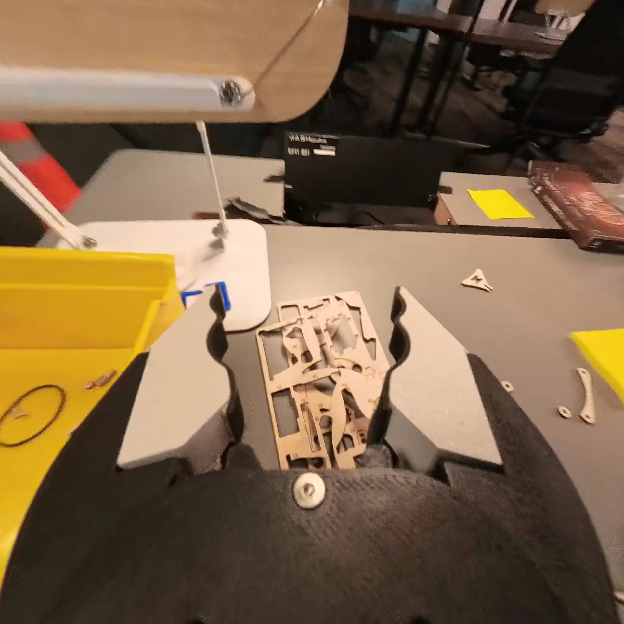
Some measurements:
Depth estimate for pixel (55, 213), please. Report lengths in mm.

Somewhere near 238 mm.

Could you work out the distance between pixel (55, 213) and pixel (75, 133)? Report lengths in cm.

Around 240.3 cm.

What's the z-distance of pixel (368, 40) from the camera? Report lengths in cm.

It's roughly 207.1 cm from the lens.

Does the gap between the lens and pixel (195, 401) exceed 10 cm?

no

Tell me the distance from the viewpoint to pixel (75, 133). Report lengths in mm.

Looks like 1813 mm.

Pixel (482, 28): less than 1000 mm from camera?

no

